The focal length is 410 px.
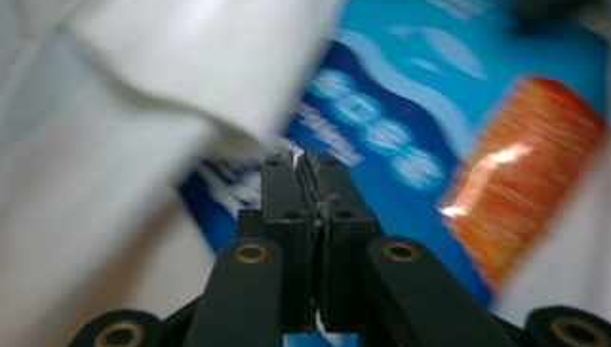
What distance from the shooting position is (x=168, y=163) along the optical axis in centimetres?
14.1

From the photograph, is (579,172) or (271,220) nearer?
(271,220)

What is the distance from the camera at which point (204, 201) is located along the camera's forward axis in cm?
14.3

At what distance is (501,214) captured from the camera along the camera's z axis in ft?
0.50

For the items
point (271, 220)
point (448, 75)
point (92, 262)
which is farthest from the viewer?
point (448, 75)

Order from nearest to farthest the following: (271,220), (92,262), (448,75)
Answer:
(271,220)
(92,262)
(448,75)

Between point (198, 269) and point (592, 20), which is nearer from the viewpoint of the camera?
point (198, 269)

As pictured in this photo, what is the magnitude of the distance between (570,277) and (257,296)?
124mm

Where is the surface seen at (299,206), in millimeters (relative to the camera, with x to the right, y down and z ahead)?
(-1, 7, 84)

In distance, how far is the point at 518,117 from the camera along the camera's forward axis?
16.1 cm

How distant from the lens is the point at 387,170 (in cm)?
15.0

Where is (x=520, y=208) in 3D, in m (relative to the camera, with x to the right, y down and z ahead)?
(0.075, 0.012, 0.153)

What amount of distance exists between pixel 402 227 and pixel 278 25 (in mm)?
91

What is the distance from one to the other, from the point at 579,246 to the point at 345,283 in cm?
10.8

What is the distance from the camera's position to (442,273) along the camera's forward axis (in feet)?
0.22

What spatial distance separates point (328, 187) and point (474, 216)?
8.0 cm

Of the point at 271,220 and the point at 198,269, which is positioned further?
the point at 198,269

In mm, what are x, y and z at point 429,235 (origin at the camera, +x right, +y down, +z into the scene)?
(41, 21, 145)

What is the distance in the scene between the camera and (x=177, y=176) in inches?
5.62

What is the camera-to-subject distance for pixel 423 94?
0.16 meters

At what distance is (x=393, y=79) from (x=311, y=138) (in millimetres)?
42

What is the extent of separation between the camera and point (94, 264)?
128mm
